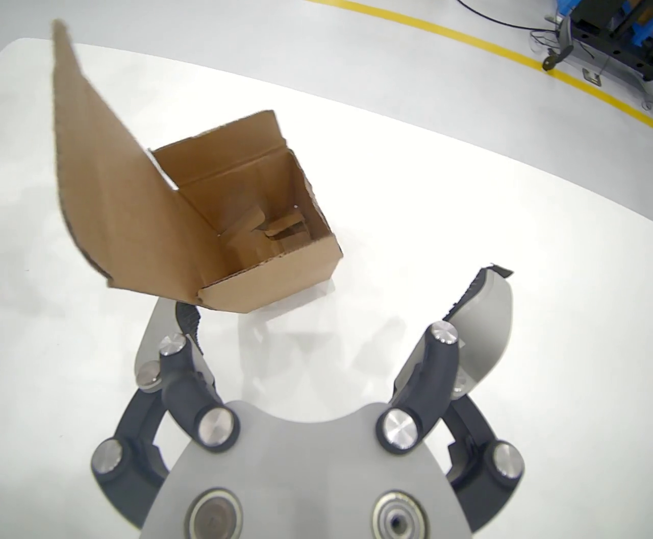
- point (312, 105) depth from viewpoint: 27cm
- nearest to cam (point (350, 24)|point (122, 464)): point (122, 464)
- point (427, 275) z distance from camera: 22cm
- point (147, 402) z distance from camera: 7cm
- estimated 3D distance, point (375, 389) to point (312, 105): 29cm
- camera depth of point (293, 358): 20cm
- point (375, 389) z-depth: 19cm
